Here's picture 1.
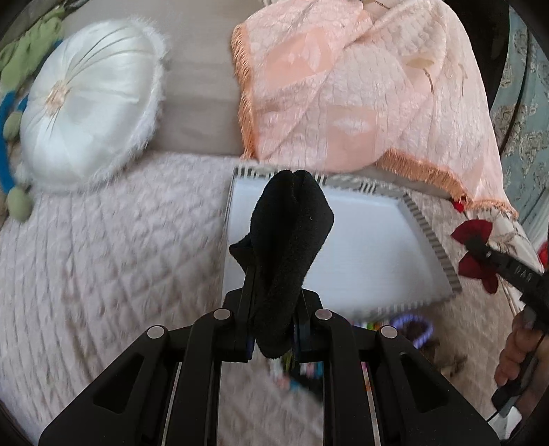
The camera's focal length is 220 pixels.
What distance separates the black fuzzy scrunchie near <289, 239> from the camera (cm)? 9.4 centimetres
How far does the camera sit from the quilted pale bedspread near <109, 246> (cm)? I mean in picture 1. 21.8 centimetres
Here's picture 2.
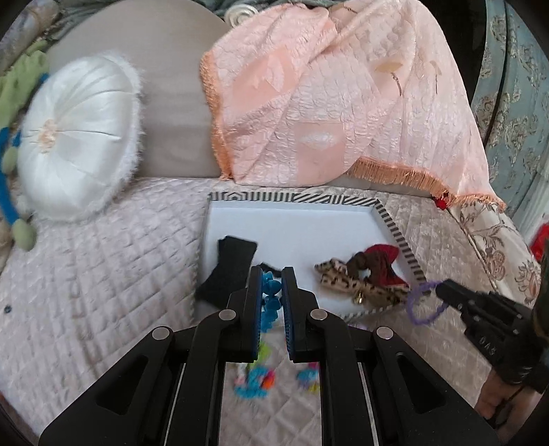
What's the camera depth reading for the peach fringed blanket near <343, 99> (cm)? 37.4 centimetres
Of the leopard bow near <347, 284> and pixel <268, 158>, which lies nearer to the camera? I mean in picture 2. The leopard bow near <347, 284>
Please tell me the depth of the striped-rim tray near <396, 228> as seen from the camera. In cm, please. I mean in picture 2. 34.7 centimetres
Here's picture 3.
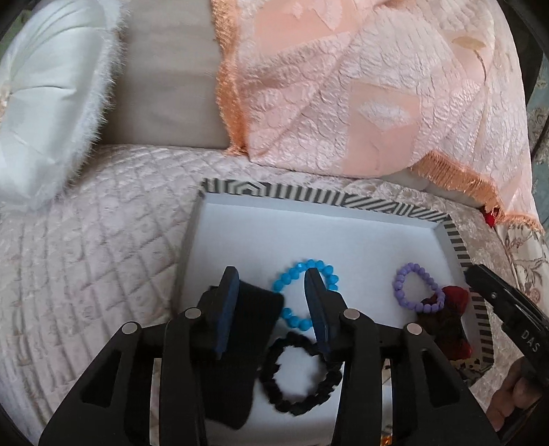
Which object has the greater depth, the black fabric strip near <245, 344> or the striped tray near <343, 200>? The striped tray
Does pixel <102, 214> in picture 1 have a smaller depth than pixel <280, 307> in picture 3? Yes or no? No
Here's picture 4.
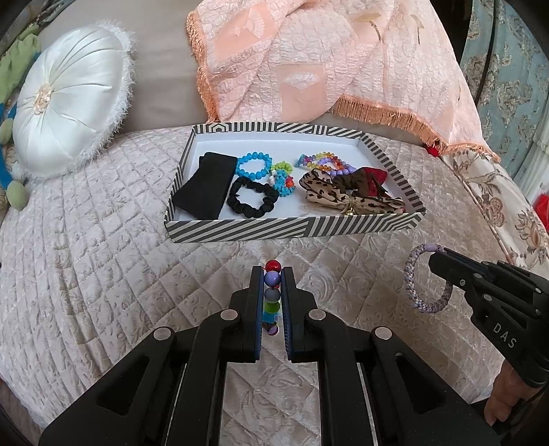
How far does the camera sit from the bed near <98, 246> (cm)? 20.1 centimetres
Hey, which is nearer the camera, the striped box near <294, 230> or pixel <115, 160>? The striped box near <294, 230>
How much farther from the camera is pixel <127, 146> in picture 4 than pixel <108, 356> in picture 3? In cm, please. 30.3 centimetres
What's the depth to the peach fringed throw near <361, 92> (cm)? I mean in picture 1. 33.8 centimetres
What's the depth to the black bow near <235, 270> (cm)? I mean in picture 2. 25.2 centimetres
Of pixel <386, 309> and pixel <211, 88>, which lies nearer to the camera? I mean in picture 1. Pixel <386, 309>
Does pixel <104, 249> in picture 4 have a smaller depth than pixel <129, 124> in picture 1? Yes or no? Yes
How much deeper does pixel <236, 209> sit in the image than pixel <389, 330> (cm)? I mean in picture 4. 17.9 centimetres
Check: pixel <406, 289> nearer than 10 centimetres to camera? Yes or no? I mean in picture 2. No
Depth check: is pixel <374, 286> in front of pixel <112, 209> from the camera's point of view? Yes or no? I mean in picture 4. Yes
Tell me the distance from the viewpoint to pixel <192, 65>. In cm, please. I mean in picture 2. 33.8 centimetres
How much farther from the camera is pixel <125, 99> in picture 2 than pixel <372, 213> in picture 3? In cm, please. 4.9 centimetres
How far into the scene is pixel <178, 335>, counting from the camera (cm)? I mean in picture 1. 6.6 centimetres
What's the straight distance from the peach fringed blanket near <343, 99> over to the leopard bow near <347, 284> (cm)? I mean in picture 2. 35.4 centimetres
